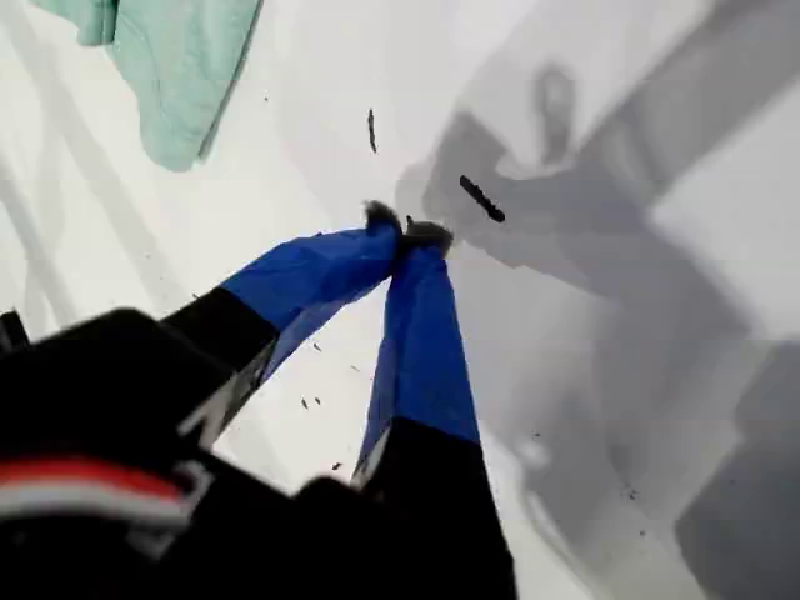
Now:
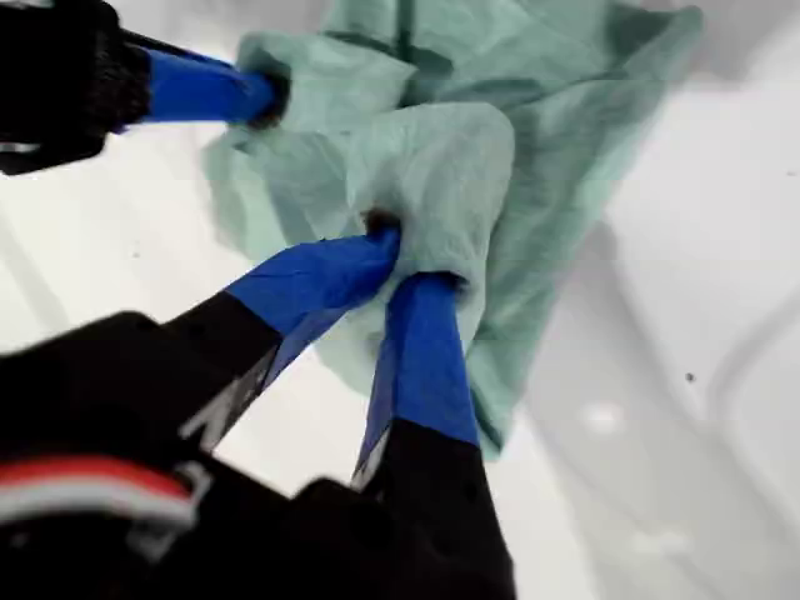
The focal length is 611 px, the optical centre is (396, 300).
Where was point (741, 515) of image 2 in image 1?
out of view
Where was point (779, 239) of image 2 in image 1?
out of view
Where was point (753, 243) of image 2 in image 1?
out of view
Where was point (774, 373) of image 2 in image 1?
out of view
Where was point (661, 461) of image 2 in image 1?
out of view
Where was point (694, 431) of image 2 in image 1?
out of view
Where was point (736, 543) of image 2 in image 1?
out of view
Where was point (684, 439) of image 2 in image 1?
out of view
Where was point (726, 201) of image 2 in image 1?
out of view
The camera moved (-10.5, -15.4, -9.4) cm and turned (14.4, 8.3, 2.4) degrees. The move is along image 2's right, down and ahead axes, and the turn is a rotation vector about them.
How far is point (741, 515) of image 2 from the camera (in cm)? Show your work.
Match in image 1: out of view, so can't triangulate
Estimated depth ≈ 22.5 cm
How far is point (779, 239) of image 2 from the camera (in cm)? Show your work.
Match in image 1: out of view, so can't triangulate
Estimated depth ≈ 20.0 cm
